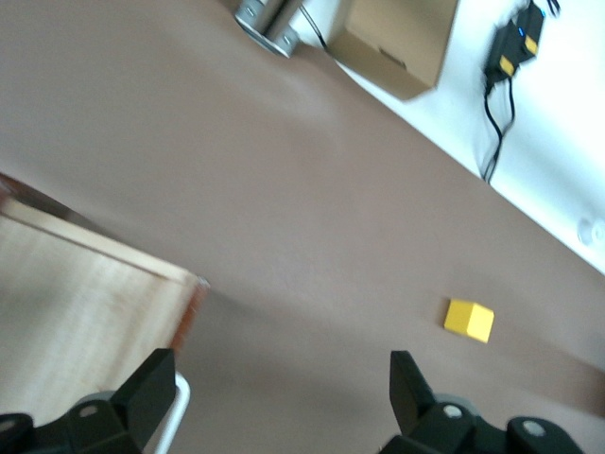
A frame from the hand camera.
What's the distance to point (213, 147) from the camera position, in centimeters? Approximately 45.8 cm.
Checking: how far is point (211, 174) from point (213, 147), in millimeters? Around 35 mm, point to point.
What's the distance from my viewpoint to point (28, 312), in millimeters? It's 259 mm away.
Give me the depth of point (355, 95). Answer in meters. It's roughly 0.550 m from the lens.
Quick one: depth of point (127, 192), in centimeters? Point (127, 192) sits about 41.5 cm away.
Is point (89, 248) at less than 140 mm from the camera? Nope
